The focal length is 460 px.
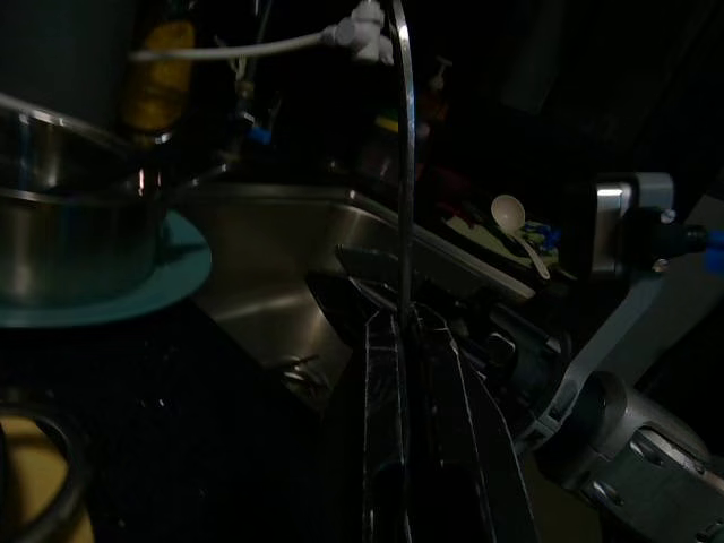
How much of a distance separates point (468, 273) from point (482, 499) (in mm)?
671

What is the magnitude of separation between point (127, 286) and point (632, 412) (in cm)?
28.5

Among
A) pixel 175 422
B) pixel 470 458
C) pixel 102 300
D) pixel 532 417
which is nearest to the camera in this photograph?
pixel 470 458

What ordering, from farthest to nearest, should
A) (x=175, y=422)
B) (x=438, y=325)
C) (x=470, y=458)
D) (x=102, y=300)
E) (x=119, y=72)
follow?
(x=119, y=72) → (x=102, y=300) → (x=175, y=422) → (x=438, y=325) → (x=470, y=458)

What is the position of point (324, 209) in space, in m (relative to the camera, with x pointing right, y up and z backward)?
(-0.071, 0.097, -0.750)

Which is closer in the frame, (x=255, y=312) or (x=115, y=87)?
(x=115, y=87)

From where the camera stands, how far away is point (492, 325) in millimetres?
187

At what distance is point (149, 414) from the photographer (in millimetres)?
219

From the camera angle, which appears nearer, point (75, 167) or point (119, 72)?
point (75, 167)

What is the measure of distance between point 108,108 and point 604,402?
49.9 centimetres

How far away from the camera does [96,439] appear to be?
7.72 inches

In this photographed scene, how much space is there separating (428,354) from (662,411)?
0.174 meters

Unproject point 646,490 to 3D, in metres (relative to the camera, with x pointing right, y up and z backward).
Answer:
(0.119, -0.094, -0.193)

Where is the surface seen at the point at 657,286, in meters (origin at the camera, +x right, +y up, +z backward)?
(0.113, -0.007, -0.176)

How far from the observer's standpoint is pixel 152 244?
1.002ft

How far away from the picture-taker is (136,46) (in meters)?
0.510

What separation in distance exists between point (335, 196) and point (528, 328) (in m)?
0.630

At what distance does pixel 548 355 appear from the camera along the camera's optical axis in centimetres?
17.8

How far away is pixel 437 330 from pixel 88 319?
0.219 metres

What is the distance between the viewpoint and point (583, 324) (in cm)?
17.6

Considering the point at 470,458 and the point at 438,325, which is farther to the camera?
the point at 438,325

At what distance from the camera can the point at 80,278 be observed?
0.850 feet

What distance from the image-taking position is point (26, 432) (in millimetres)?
165
